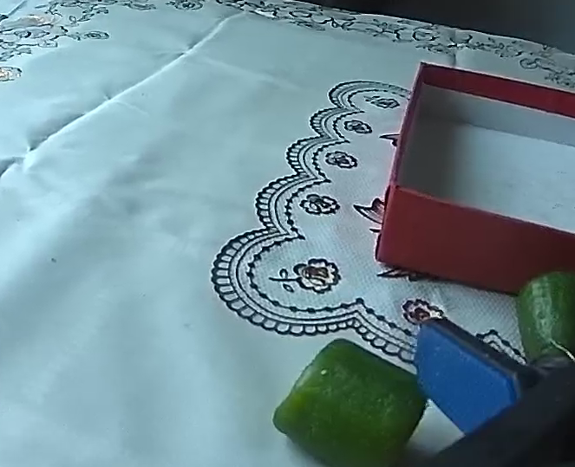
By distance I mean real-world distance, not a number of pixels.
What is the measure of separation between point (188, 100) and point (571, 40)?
1016 mm

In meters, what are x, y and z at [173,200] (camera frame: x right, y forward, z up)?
(-0.051, 0.288, 0.015)

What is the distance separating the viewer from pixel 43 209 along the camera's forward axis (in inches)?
10.49

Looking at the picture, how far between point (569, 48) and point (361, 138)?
3.199 ft

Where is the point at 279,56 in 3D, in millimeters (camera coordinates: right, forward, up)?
(-5, 478, 133)

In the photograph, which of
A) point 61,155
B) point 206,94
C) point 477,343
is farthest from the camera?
point 206,94

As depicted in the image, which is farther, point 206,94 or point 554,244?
point 206,94

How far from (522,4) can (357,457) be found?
47.74 inches

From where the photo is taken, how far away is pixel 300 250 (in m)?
0.266

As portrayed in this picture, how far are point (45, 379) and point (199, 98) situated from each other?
0.245 meters

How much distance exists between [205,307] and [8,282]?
2.89 inches

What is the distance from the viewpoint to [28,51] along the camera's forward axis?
17.50 inches

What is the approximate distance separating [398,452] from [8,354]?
123 millimetres

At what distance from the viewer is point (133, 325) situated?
21.5 cm

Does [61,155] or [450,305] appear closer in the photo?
[450,305]

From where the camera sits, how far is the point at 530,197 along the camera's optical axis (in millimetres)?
325

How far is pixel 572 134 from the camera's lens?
1.264 ft

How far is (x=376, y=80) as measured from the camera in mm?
461

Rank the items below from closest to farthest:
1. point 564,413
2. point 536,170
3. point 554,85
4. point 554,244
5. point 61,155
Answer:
point 564,413
point 554,244
point 61,155
point 536,170
point 554,85

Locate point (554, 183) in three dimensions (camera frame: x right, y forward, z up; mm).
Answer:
(150, 340, 25)

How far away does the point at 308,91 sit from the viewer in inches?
16.89

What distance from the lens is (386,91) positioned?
17.45 inches

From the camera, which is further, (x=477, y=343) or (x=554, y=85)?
(x=554, y=85)
